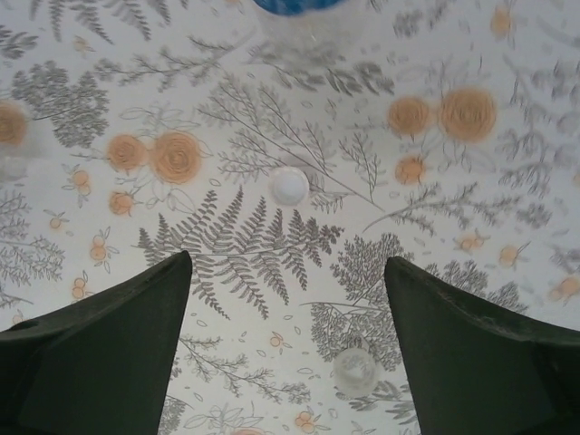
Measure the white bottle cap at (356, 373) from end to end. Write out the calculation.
Actual span ~ 3.8 cm
Opposite edges: (356, 348), (356, 397)
Span in pixels = 397 - 348 = 49 px
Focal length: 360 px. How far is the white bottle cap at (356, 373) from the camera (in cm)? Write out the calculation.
Depth = focal length * actual span / span in pixels = 360 * 3.8 / 49 = 27.9 cm
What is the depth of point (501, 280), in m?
0.255
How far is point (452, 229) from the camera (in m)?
0.257
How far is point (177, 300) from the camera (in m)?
0.131
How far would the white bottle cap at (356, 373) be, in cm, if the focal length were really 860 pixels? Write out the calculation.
Depth = focal length * actual span / span in pixels = 860 * 3.8 / 49 = 66.7 cm
